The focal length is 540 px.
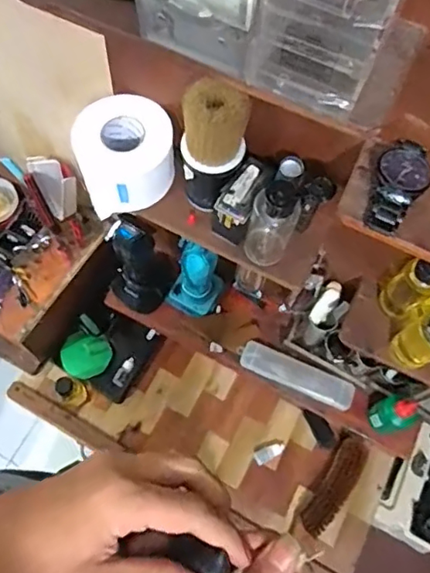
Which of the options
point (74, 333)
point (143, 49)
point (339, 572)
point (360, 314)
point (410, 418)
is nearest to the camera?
point (143, 49)

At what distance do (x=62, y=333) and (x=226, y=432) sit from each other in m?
0.302

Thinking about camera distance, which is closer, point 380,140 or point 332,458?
point 380,140

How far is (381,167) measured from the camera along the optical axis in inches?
15.28

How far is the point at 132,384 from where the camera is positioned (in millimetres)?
883

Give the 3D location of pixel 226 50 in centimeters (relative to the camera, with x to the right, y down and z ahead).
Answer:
(0.6, -12.6, 28.0)

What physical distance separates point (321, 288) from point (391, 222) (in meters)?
0.291

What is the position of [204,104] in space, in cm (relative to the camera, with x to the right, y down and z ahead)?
(-0.8, -14.4, 41.6)

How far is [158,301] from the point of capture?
0.819 meters

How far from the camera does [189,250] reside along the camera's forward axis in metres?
0.677

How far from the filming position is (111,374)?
0.875 m

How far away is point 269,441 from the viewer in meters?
0.870

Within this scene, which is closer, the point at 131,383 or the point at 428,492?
the point at 131,383

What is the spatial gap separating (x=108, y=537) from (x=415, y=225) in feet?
0.914

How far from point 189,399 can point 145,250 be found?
0.251 m

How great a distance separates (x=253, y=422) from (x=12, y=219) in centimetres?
52.0

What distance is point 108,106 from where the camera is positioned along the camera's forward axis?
1.638ft

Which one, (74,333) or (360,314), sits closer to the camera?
(360,314)

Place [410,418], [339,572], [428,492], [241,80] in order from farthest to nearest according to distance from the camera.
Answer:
[428,492]
[339,572]
[410,418]
[241,80]

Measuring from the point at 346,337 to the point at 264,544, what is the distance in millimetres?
316

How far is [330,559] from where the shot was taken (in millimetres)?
811

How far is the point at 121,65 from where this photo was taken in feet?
1.604

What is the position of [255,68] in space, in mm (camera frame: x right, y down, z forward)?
(22, -119, 287)
